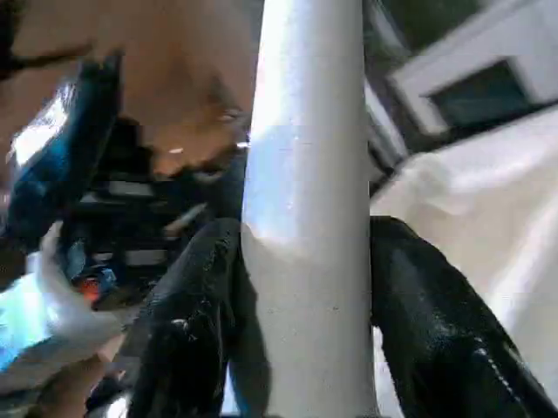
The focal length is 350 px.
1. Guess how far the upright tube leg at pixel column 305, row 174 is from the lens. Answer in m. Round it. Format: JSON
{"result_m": 0.09}
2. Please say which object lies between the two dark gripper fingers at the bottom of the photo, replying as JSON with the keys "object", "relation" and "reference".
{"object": "pale cylindrical tube", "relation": "between", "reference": "two dark gripper fingers"}
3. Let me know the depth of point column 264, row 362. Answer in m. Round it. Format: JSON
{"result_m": 0.08}
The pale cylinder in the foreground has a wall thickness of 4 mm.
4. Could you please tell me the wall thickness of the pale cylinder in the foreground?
4 mm
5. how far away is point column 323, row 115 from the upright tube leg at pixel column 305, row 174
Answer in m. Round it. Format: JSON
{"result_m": 0.02}
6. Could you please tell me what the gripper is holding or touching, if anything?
The gripper's dark fingers are on either side of a smooth, pale cylindrical tube, apparently gripping it.
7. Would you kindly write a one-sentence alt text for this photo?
A close-up wrist-camera view of a pale upright tube between two glossy black gripper fingers, with a blurred, cluttered background.
